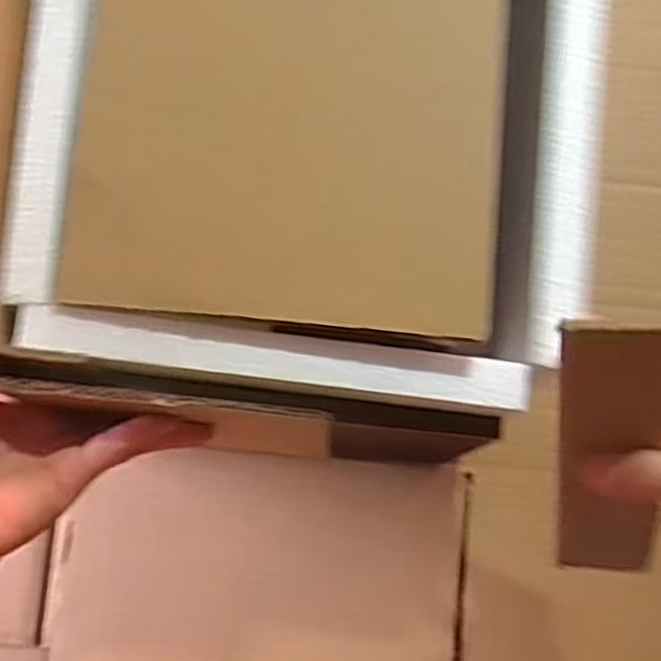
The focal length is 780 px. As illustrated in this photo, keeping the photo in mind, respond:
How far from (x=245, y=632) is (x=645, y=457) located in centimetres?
31.7

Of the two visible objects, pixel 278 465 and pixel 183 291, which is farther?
pixel 278 465

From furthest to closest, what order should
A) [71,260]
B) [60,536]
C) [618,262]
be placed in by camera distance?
1. [618,262]
2. [60,536]
3. [71,260]

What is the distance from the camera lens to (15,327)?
38.9 cm

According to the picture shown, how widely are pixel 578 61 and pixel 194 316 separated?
0.810ft

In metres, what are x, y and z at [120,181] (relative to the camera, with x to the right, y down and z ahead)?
(-0.108, -0.076, 0.408)

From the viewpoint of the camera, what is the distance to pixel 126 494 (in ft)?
1.774

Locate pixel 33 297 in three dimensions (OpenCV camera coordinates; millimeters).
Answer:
(-150, -16, 395)

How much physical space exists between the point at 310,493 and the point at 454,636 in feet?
0.470

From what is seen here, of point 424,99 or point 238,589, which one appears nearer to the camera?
point 424,99

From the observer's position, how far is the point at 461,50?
414 mm

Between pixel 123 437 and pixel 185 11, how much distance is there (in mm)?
227

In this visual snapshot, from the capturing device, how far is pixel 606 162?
681mm

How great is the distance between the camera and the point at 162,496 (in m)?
0.545

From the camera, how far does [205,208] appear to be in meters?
0.410

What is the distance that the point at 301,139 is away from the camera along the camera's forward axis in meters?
0.416

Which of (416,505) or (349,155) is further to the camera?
(416,505)

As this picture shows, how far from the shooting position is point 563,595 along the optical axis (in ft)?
1.742

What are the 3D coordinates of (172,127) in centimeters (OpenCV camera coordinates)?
(-8.3, -10.4, 41.6)

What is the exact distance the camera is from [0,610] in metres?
0.523

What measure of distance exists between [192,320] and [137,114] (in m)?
0.112

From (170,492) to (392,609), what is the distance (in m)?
0.178

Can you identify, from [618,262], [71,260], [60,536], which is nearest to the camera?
[71,260]
